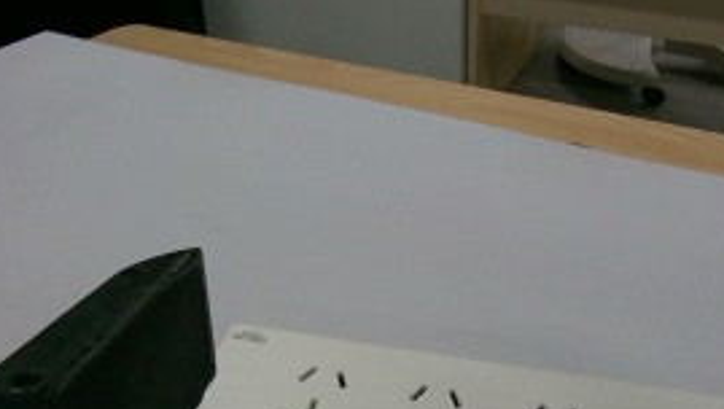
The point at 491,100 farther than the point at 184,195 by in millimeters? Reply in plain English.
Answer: The point at 491,100 sits 107 mm further back.
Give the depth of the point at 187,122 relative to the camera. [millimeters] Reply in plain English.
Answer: It's about 459 mm away.
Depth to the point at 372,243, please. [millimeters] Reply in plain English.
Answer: Approximately 322 mm.
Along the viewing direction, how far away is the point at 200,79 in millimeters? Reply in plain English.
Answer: It's about 522 mm away.
